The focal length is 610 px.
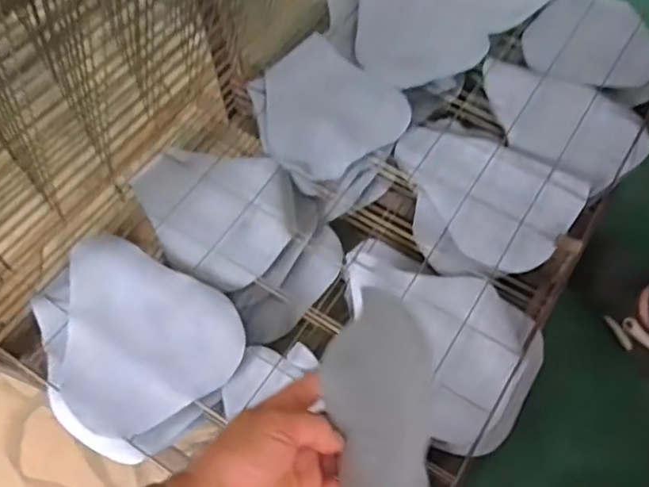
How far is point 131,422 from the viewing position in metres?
0.856

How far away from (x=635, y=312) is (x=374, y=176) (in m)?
0.516

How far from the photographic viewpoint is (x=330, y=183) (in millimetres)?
1067

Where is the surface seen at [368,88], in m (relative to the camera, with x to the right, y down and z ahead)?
(0.081, -0.281, 1.108)

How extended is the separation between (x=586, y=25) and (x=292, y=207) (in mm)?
681

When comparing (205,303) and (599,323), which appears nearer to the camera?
(205,303)

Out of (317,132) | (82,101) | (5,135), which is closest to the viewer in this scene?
(5,135)

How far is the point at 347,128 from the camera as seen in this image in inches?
42.65

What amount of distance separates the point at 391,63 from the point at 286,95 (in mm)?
221

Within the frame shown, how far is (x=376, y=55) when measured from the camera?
1.179 metres

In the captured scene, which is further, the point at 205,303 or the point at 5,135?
the point at 205,303

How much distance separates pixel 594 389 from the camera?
1073 mm

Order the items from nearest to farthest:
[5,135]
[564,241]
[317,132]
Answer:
[5,135], [564,241], [317,132]

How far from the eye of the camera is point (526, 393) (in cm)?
88.6

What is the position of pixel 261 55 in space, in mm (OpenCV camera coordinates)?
(-123, -364, 1197)

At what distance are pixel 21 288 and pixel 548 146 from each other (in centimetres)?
89.3

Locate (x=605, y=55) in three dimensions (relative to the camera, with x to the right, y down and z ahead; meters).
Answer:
(0.535, -0.359, 1.146)

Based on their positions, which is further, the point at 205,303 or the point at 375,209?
the point at 375,209

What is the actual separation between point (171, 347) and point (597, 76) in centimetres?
89.9

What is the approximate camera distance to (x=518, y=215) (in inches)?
39.23

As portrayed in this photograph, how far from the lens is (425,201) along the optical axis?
1.032 meters

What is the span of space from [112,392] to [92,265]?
196mm

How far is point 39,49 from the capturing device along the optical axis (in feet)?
2.411
